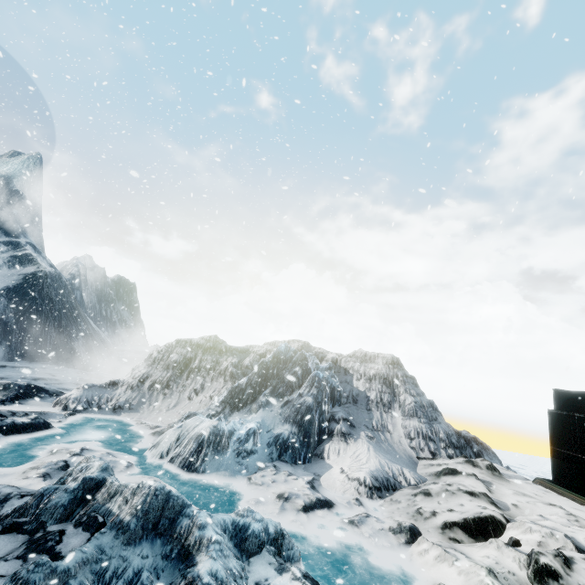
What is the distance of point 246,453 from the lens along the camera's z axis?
36.2ft

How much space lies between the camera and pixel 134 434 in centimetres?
1308

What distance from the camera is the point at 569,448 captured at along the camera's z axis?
1128 cm

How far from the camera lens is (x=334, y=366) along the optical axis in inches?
777

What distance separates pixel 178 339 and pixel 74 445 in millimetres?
10537

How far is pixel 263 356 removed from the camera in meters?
21.2

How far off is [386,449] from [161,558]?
35.9ft

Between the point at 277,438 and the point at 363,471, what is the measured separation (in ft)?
11.9

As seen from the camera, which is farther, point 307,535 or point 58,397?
point 58,397

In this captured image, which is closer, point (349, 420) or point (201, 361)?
point (349, 420)

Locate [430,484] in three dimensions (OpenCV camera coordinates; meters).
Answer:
(4.62, 6.41, 9.75)

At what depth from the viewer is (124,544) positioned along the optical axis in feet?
16.0

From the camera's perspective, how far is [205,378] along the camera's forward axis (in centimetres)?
1869

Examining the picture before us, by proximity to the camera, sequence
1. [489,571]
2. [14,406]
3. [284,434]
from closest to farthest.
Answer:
[489,571]
[284,434]
[14,406]

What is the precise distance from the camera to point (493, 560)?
20.5 ft

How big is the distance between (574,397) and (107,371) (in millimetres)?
41861

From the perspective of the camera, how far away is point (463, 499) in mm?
8719

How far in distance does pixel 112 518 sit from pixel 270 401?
10.1 m

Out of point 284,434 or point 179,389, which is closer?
point 284,434

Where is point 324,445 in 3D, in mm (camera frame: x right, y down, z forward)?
(1399, 6792, 12977)

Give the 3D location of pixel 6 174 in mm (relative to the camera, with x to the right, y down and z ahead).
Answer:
(-47638, -19741, 48781)

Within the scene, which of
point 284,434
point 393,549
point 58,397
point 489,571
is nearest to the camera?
point 489,571

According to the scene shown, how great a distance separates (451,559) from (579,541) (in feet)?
10.2
